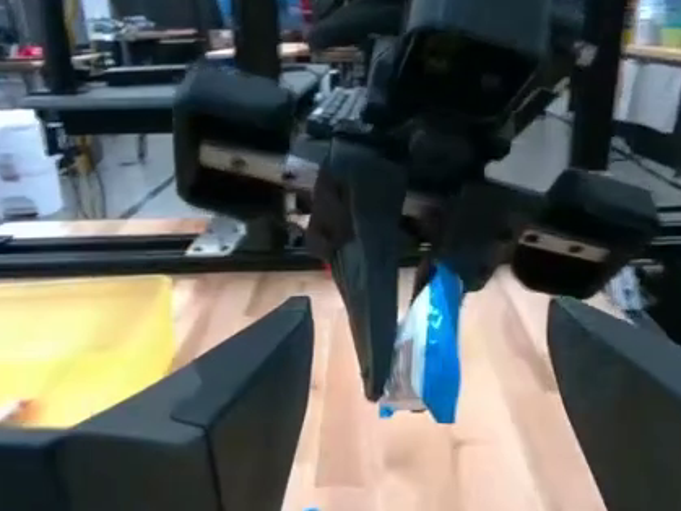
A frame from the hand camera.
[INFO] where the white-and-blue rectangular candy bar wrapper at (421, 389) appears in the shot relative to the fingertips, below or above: below
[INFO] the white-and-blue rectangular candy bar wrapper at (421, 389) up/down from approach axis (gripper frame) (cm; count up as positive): -4
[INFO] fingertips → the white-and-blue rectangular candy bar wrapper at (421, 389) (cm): 5
